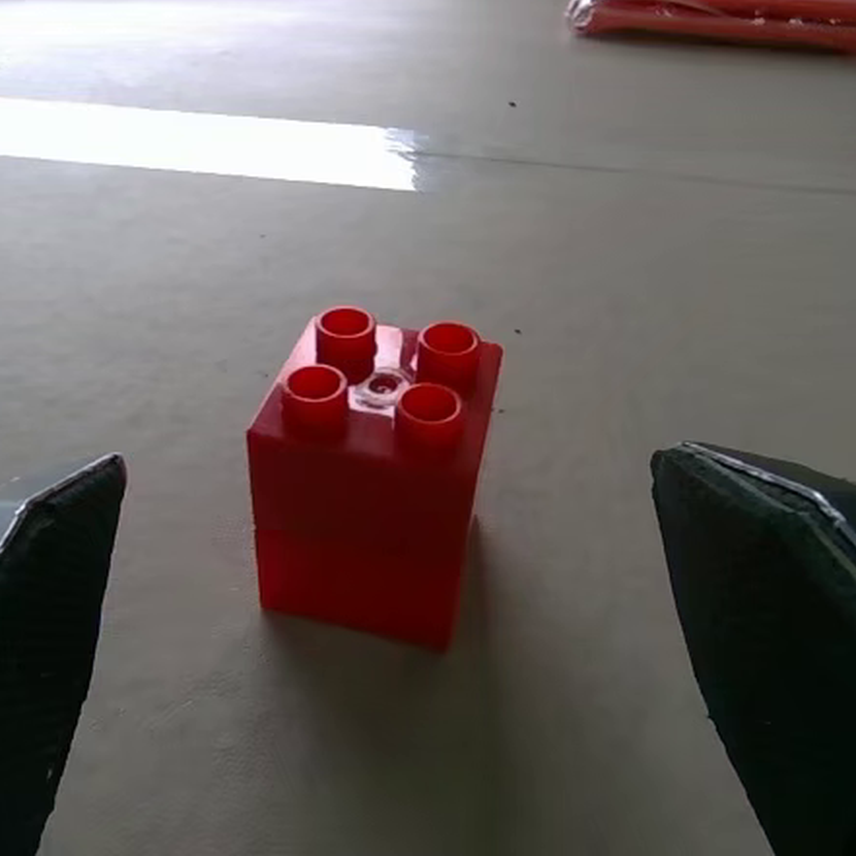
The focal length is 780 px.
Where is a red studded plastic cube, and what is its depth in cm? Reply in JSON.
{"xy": [375, 478], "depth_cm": 11.3}
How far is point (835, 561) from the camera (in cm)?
6.6
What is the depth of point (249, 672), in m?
0.126
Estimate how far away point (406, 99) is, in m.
0.345
